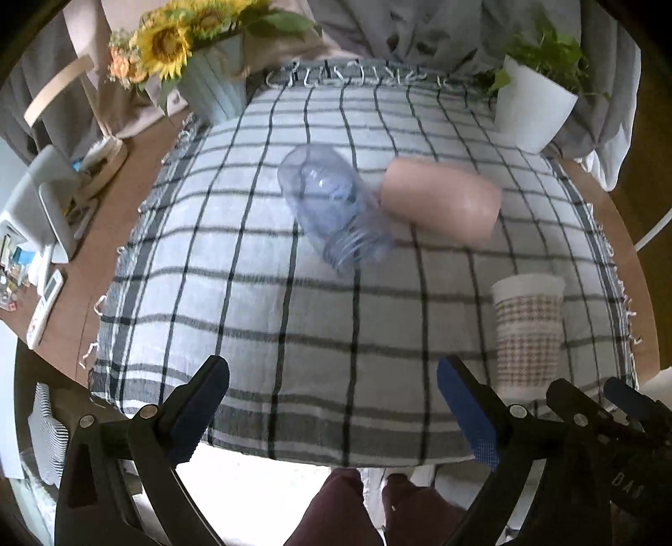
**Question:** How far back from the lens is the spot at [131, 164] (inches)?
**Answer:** 14.5 inches

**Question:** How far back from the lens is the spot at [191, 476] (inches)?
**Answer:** 25.0 inches

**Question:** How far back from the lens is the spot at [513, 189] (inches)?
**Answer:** 10.7 inches

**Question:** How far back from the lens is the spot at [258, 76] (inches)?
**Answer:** 15.2 inches

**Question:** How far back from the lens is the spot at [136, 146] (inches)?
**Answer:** 15.8 inches

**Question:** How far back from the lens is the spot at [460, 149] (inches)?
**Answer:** 11.9 inches

